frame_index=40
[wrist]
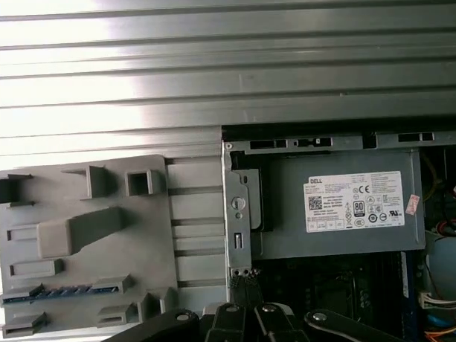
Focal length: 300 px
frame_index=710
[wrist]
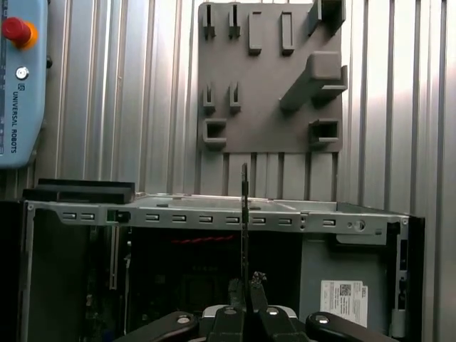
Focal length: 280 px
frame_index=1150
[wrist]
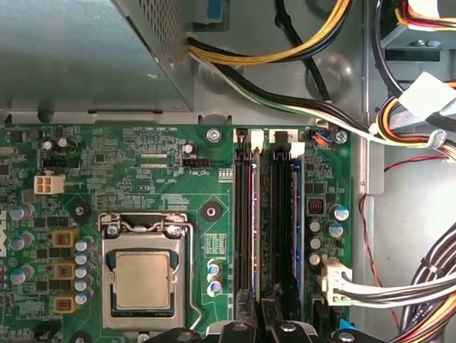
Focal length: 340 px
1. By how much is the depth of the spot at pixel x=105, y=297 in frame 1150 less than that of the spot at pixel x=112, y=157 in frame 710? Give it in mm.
213
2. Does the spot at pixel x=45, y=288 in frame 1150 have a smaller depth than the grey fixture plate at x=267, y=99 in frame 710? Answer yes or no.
Yes
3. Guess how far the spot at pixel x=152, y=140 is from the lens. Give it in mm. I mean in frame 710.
402
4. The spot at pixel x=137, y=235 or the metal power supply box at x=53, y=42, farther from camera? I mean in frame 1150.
spot at pixel x=137, y=235
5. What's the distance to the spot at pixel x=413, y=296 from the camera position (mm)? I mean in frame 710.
240
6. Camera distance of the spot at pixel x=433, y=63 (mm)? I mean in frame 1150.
195
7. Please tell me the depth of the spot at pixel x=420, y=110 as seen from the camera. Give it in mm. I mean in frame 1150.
127
